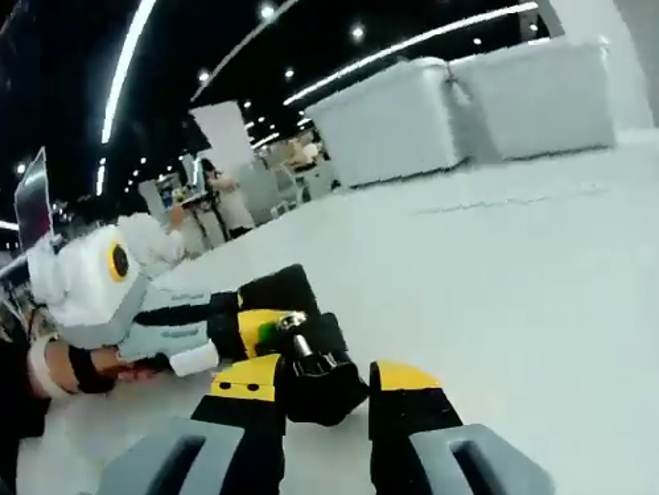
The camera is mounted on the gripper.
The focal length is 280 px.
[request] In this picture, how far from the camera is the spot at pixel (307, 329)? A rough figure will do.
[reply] 14cm
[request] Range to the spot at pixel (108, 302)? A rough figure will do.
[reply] 12cm
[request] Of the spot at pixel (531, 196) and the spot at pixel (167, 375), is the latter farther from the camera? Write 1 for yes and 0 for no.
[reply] 0
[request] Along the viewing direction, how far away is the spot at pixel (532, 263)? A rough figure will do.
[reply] 18cm
